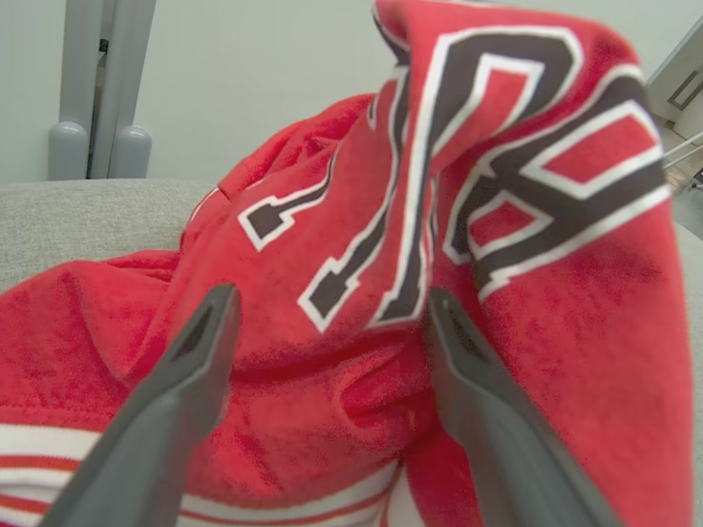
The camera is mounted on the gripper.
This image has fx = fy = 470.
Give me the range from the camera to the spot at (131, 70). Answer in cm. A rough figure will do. 49 cm
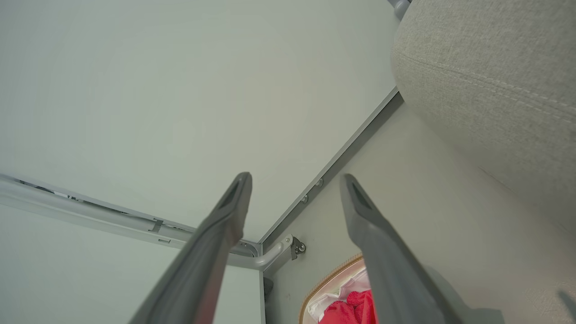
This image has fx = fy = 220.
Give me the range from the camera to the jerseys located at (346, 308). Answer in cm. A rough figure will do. 43 cm
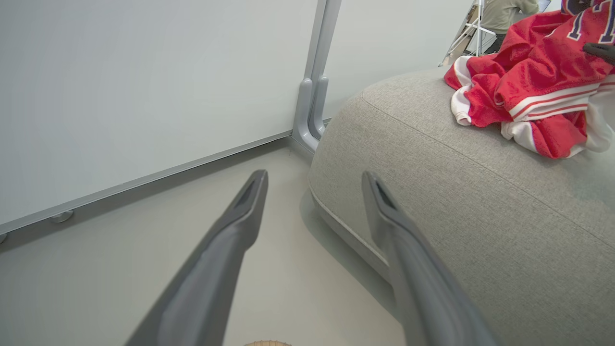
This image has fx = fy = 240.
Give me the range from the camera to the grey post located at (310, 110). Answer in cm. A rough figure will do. 73 cm
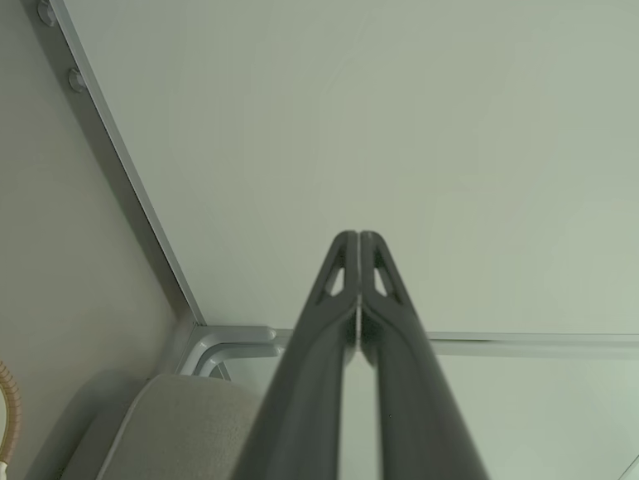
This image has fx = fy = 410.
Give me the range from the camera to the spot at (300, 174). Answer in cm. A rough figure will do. 66 cm
